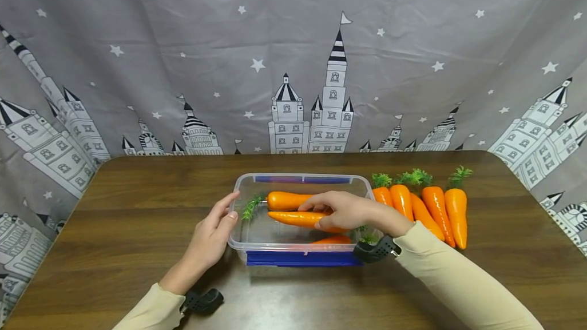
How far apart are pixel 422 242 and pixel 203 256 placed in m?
0.31

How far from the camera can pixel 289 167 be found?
668mm

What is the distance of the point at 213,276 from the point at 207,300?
0.06m

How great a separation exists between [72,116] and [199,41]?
36.2 cm

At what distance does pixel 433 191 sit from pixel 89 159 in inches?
30.33

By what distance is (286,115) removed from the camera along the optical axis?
24.01 inches

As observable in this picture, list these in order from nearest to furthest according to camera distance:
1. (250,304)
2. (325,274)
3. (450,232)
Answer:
(250,304), (325,274), (450,232)

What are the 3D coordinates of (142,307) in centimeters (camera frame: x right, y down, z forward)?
(-19.9, 20.8, 35.5)

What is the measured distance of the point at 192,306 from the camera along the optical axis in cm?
39.0

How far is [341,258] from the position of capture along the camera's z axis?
446 mm

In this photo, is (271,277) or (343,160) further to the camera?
(343,160)

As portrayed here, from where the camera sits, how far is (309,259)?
0.44 metres

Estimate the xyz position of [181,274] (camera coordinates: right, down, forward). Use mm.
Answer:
(-160, 172, 385)

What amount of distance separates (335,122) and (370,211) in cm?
29.8

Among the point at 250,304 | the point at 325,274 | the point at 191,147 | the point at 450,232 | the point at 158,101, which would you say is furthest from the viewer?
the point at 191,147

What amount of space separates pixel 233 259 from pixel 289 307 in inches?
5.30

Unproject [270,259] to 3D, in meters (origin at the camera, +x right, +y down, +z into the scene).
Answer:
(-0.038, 0.169, 0.436)

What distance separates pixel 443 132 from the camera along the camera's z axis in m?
0.67

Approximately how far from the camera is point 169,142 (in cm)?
65.1

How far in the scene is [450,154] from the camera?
74.3 centimetres

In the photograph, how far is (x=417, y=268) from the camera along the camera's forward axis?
37.0 cm

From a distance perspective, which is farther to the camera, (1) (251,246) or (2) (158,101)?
(2) (158,101)

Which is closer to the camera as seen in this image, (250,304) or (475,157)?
(250,304)
